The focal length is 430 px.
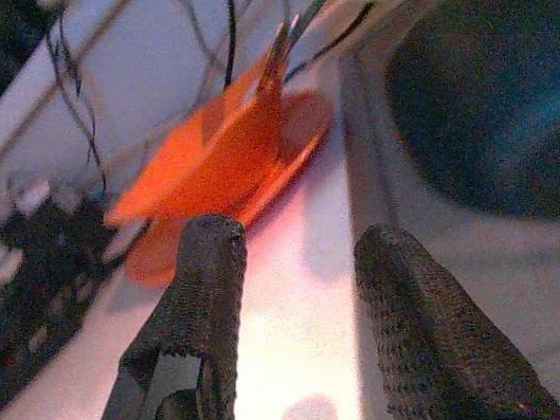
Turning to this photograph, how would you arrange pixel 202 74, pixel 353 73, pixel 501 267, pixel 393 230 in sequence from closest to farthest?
pixel 393 230 < pixel 501 267 < pixel 353 73 < pixel 202 74

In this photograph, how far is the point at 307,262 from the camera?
8.55 inches

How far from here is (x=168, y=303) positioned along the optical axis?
7.0 cm

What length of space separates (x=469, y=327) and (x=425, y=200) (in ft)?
0.42

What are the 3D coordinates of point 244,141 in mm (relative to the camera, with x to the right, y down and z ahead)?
(-25, -47, 291)

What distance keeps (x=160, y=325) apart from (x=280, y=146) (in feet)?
0.94

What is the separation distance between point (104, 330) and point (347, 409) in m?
0.29

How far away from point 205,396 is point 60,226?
1.901 ft

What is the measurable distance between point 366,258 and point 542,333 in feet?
0.17

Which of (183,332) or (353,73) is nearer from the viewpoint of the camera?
(183,332)

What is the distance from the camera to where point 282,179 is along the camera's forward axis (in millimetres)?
280

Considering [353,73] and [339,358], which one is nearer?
[339,358]

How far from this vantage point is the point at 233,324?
0.07 m

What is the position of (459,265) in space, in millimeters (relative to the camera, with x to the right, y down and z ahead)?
(61, 19, 145)

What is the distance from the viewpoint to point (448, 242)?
0.16 m

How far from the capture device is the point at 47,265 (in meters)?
0.55

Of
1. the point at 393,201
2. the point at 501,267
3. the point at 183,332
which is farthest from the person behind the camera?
the point at 393,201

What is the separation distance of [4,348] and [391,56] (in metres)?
0.46

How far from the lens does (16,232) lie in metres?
0.56

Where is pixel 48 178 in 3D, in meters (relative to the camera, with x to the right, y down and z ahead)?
(-0.351, -0.048, 0.625)

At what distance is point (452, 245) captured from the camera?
0.505 ft

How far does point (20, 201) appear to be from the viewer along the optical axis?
0.57 metres

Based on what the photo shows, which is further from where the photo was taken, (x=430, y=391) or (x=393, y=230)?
(x=393, y=230)
